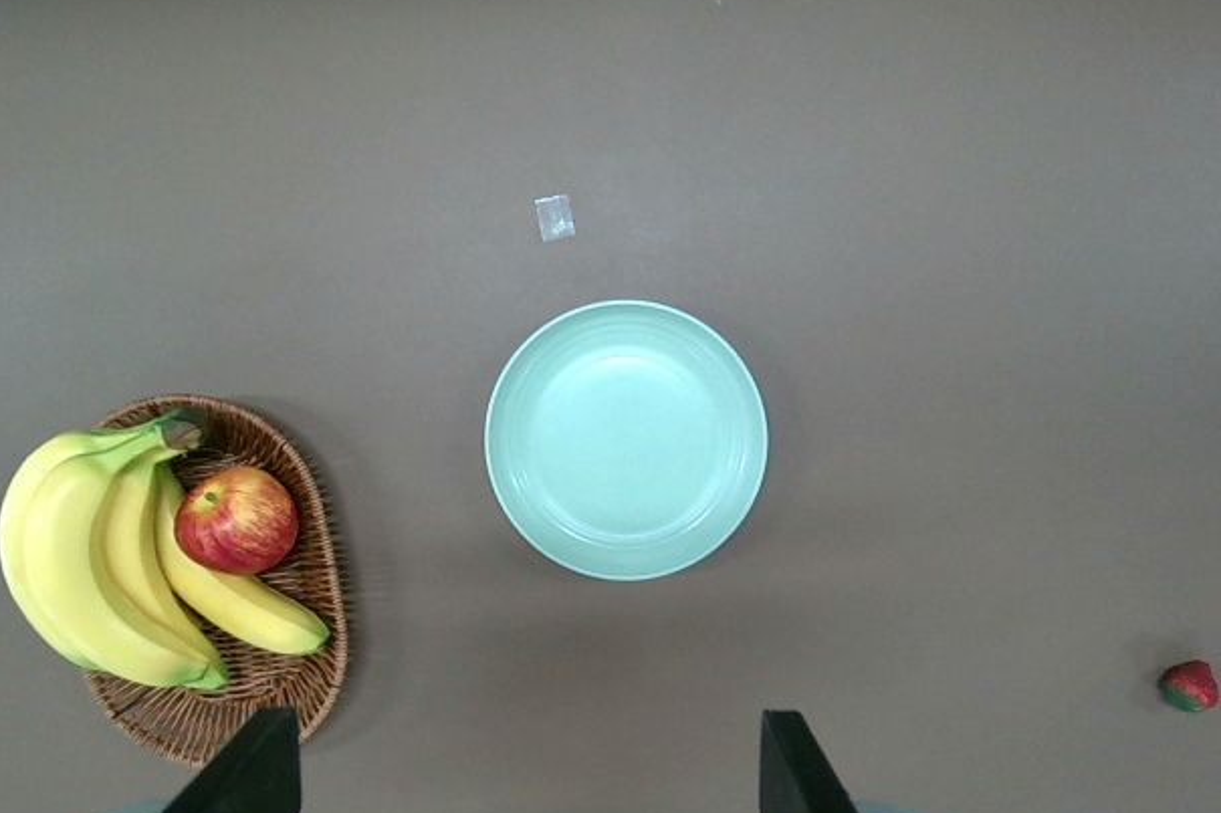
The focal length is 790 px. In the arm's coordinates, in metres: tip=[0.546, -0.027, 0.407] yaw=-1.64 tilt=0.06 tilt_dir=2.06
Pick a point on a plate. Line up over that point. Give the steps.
Plate: at (626, 426)
Going straight down, the gripper lands at: (597, 448)
Gap right in the image ~ 0.021 m
Gap up in the image ~ 0.015 m
Image right, in the arm's axes = (cos(yaw), sin(yaw)) = (cos(-1.64), sin(-1.64)) = (-0.069, -0.998)
Image up, in the arm's axes = (-sin(yaw), cos(yaw)) = (0.998, -0.069)
Move = gap right * image right + gap up * image up = 0.021 * (-0.069, -0.998) + 0.015 * (0.998, -0.069) = (0.014, -0.022) m
Target = tip + move = (0.546, -0.027) + (0.014, -0.022) = (0.560, -0.049) m
Distance to move = sqrt(0.014**2 + (-0.022)**2) = 0.026 m
Lined up to begin with (within 0.02 m)? 0.026 >= 0.02, so no
